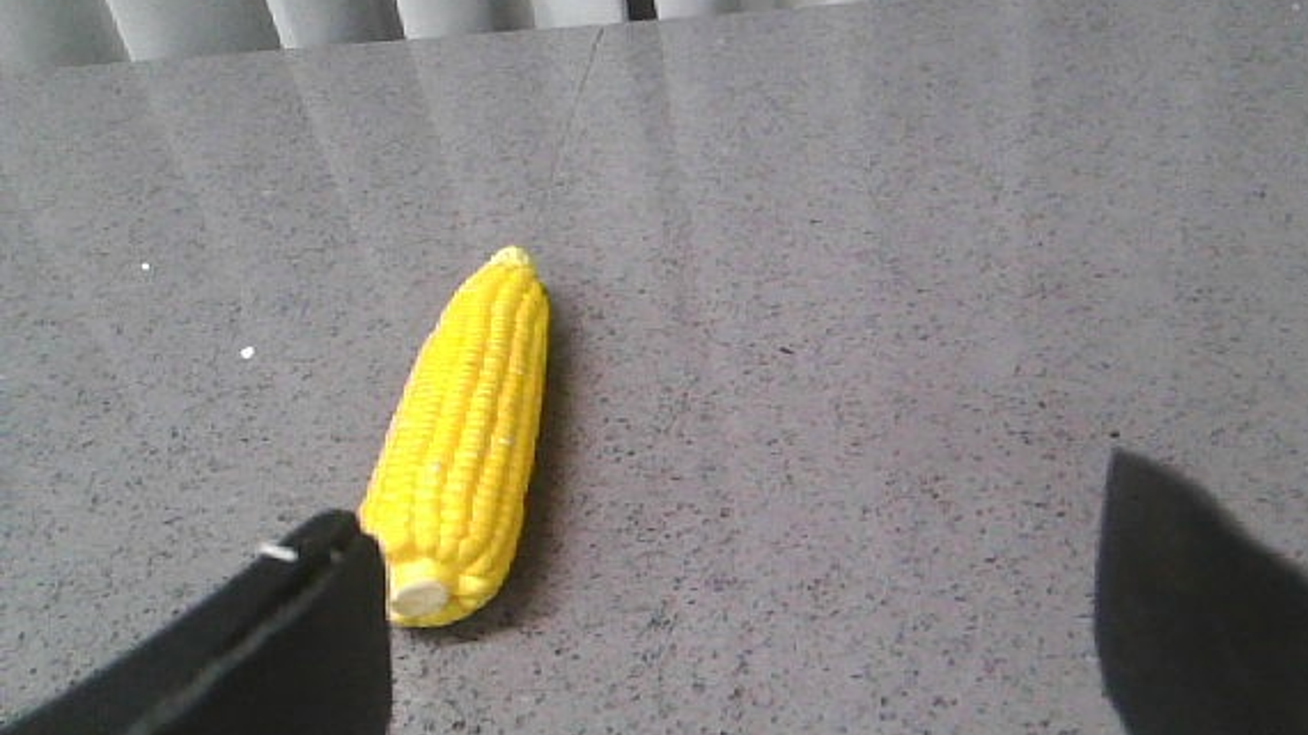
**Find the depth of the cob at x=446, y=494. No need to be exact. Answer in a sentence.**
It's roughly 338 mm from the lens.

**Planning a pinch grasp on the cob at x=446, y=494: how wide is it? No need to be exact. Tell me briefly.**
About 48 mm.

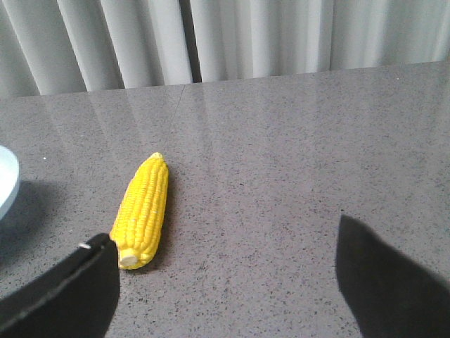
**Find the depth of the cob at x=136, y=228. No need to be exact. Answer in a sentence.**
It's roughly 336 mm from the lens.

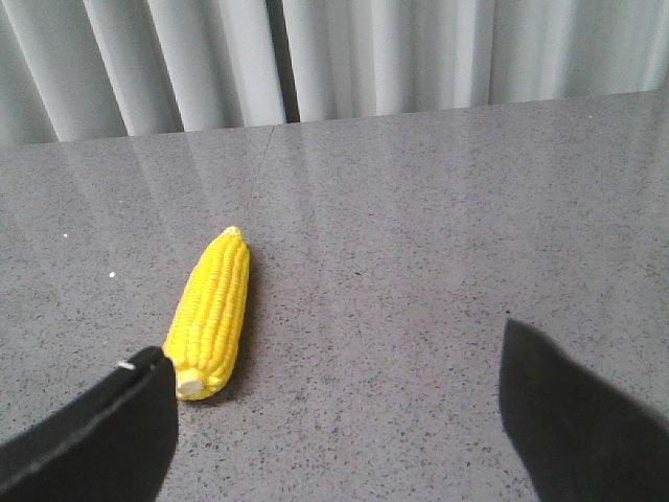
**Find the depth of the cob at x=201, y=345. No need to be exact. Answer in a sentence.**
It's roughly 334 mm from the lens.

